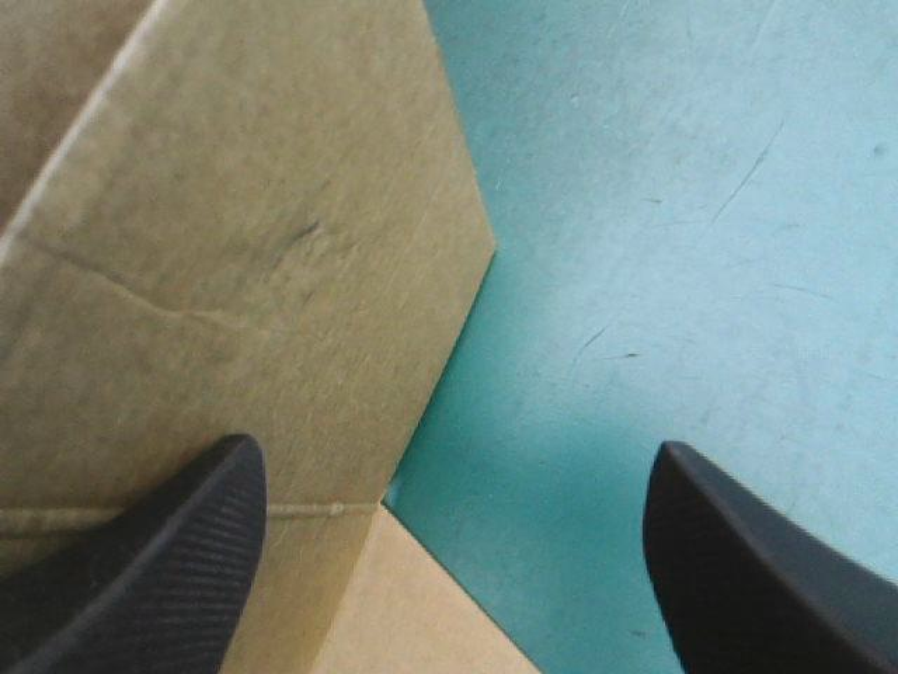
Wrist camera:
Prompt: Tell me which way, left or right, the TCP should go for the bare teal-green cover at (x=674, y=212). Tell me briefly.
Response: Right!

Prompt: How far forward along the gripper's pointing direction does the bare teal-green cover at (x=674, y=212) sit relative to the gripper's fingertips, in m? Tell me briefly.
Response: Roughly 0.137 meters ahead of the tips.

